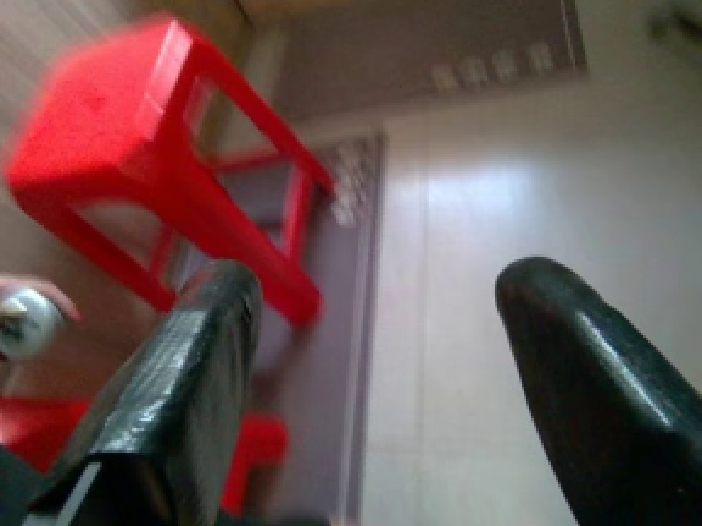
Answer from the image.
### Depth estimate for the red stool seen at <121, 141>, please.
~527 mm

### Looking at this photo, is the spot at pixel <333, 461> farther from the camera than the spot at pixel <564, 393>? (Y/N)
Y

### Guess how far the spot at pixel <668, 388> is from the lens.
~59 mm

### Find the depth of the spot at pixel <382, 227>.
~909 mm

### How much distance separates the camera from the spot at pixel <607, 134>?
~850 mm

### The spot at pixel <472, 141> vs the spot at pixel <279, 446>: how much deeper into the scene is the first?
~174 mm

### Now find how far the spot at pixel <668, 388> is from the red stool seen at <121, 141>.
~589 mm

